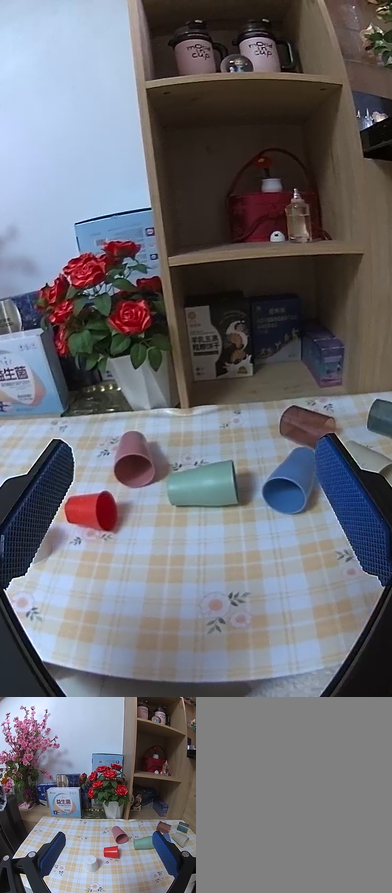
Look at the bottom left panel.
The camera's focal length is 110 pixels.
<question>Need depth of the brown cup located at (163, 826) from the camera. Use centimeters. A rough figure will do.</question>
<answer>59 centimeters.</answer>
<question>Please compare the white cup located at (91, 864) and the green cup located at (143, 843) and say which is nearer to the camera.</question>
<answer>The white cup.</answer>
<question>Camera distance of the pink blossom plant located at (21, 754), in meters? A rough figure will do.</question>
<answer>0.76 meters.</answer>
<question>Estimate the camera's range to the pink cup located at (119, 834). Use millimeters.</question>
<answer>522 millimeters.</answer>
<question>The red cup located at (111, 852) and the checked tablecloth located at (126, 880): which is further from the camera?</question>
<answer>The red cup.</answer>
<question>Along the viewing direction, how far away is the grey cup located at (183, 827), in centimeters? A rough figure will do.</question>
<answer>56 centimeters.</answer>
